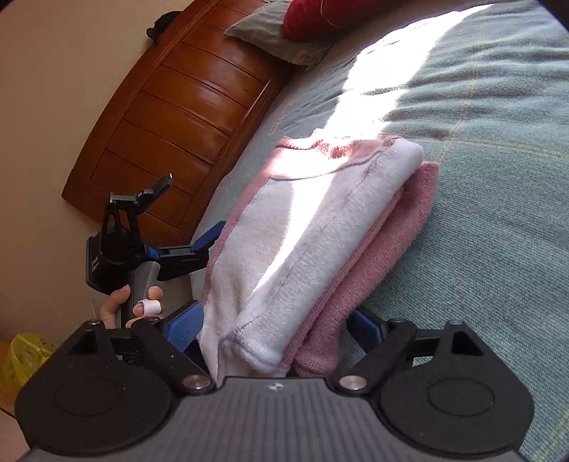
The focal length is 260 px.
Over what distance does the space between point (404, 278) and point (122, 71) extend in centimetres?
111.9

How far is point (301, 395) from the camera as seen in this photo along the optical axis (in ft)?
0.18

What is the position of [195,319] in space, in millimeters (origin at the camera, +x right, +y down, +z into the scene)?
(-40, 37, 122)

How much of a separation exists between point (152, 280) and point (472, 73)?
15.39 inches

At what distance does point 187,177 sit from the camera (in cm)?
83.8

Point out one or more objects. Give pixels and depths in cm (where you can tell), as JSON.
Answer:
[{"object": "grey pillow", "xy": [270, 32], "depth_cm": 69.3}, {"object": "grey-green bedspread", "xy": [479, 177], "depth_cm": 12.6}, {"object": "yellow bag", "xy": [25, 355]}, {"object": "wooden headboard", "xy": [170, 117], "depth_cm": 78.4}]

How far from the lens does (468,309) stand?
104 mm

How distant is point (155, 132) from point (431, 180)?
2.926 ft

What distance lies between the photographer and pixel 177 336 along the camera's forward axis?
4.21 inches

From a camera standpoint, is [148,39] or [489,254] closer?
[489,254]

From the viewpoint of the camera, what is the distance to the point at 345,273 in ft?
0.45

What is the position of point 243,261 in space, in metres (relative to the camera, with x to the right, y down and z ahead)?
(-0.030, 0.016, 0.247)

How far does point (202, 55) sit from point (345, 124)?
2.547 feet

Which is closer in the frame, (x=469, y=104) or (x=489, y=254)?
(x=489, y=254)

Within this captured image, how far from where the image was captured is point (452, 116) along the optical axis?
16.8 cm

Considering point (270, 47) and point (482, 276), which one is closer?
point (482, 276)

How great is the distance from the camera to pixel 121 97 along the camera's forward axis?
0.73 metres

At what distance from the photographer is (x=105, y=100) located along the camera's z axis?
737mm
